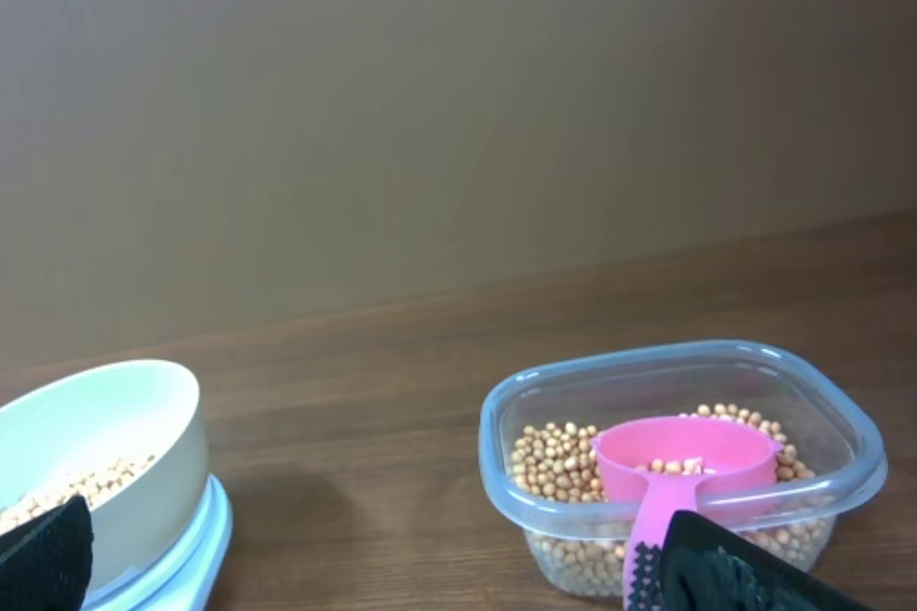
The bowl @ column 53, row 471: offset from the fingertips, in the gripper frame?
left 0.214 m, down 0.179 m and forward 0.235 m

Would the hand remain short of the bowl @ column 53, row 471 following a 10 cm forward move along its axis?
yes

